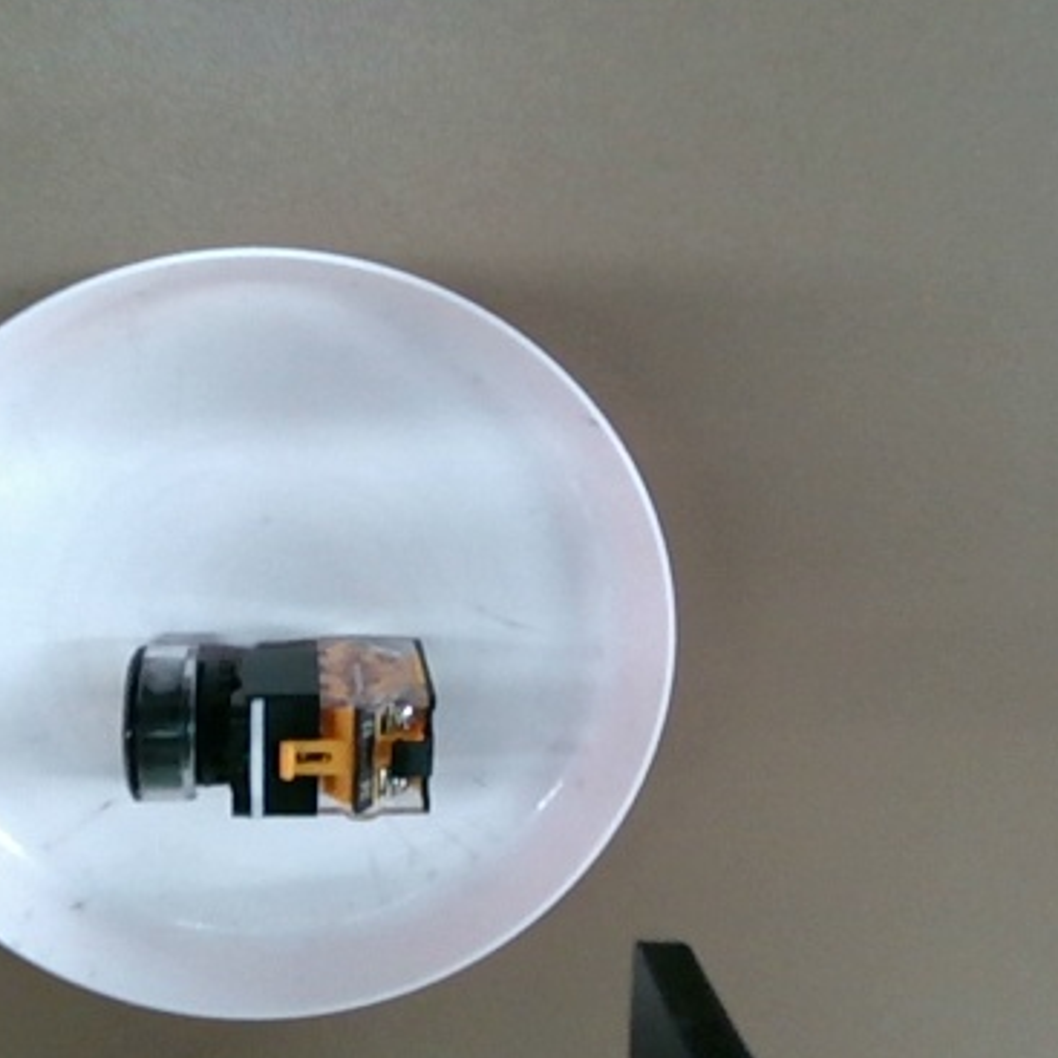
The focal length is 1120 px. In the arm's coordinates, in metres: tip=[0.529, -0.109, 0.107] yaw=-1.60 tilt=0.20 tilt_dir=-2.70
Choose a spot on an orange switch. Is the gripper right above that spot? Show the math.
Orange switch: at (286, 722)
Spot straight below the gripper: (298, 739)
Offset right in the image ≈ -0.002 m
Offset up in the image ≈ 0.004 m
Image right, in the arm's axes = (cos(yaw), sin(yaw)) = (cos(-1.60), sin(-1.60)) = (-0.029, -1.000)
Image up, in the arm's axes = (-sin(yaw), cos(yaw)) = (1.000, -0.029)
Move = offset right × image right + offset up × image up = -0.002 × (-0.029, -1.000) + 0.004 × (1.000, -0.029) = (0.004, 0.002) m
Target = tip + move = (0.529, -0.109) + (0.004, 0.002) = (0.533, -0.107) m
Length of the move = √(0.004² + 0.002²) = 0.004 m
Lined up (within 0.02 m)? 0.004 < 0.02, so yes
